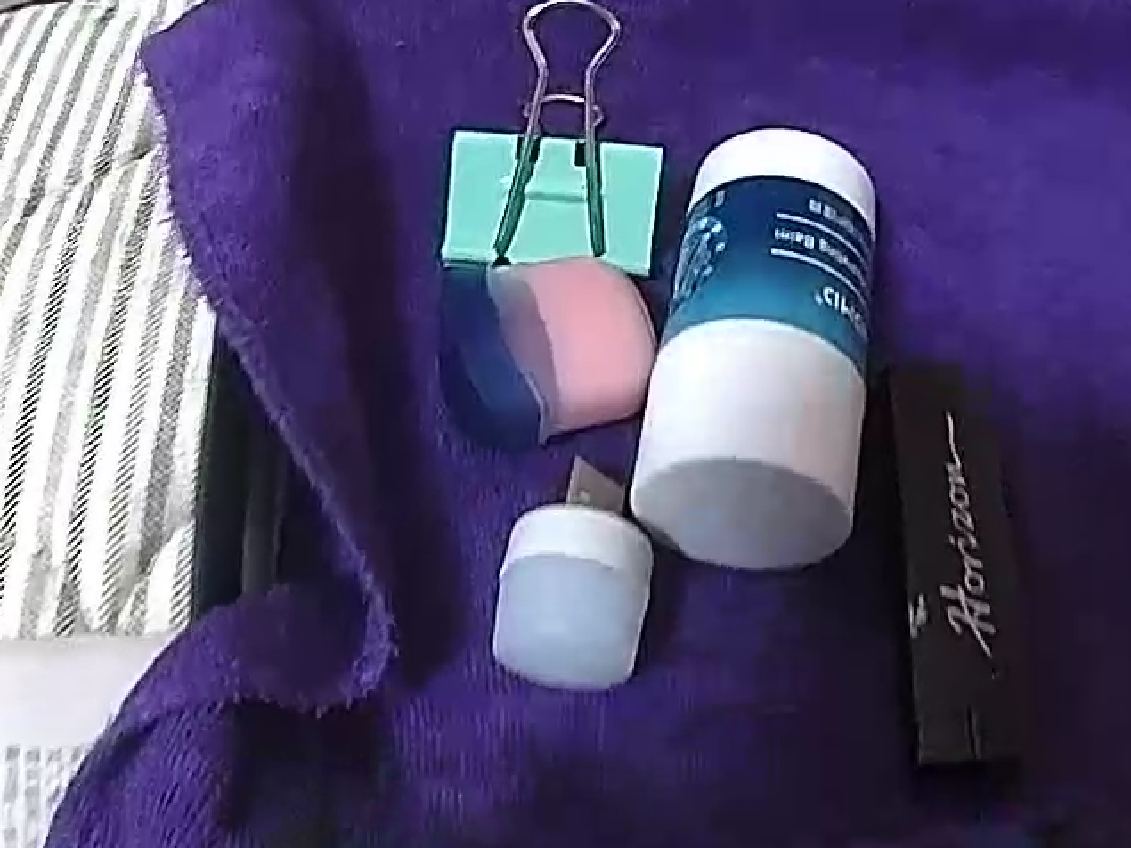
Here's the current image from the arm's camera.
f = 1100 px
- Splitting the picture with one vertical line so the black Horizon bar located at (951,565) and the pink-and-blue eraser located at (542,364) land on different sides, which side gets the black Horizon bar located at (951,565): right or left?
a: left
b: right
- b
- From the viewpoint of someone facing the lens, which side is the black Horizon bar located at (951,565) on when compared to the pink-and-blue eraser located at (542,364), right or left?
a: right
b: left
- b
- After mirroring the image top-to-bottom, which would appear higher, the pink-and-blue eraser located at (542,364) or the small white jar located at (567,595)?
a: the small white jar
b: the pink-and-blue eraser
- a
